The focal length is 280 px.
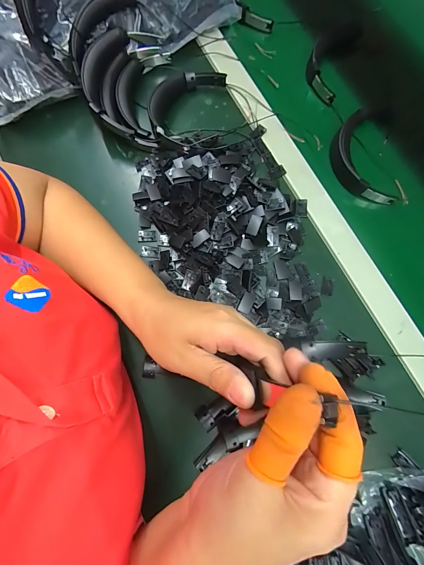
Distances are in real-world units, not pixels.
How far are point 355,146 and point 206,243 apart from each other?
0.899 ft

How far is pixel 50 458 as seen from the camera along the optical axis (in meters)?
0.169

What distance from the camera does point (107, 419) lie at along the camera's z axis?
0.208m

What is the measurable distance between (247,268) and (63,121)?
36.3cm

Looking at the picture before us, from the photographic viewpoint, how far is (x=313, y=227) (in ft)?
1.261

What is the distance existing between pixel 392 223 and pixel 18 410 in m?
0.542

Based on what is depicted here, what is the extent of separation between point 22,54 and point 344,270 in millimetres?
504

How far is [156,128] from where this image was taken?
1.187 feet

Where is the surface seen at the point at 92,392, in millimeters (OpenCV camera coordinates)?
(-89, 82, 207)

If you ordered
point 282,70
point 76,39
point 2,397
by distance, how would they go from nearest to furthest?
1. point 2,397
2. point 76,39
3. point 282,70

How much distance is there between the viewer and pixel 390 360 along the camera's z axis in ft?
1.106

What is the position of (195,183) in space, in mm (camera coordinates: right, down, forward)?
(-21, -129, 361)

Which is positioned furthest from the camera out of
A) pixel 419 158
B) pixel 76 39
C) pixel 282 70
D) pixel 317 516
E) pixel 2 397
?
pixel 282 70

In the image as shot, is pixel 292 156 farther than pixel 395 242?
No

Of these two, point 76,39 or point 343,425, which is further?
point 76,39

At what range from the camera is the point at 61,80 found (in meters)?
0.388

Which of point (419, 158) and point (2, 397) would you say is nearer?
point (2, 397)

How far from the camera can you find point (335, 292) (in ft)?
1.197

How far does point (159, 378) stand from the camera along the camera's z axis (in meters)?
0.338

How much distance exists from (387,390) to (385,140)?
36.0 centimetres

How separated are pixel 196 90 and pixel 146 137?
0.124 meters

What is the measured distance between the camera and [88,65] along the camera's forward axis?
359mm

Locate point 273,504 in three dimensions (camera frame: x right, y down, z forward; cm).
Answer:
(3.0, 10.8, 13.5)
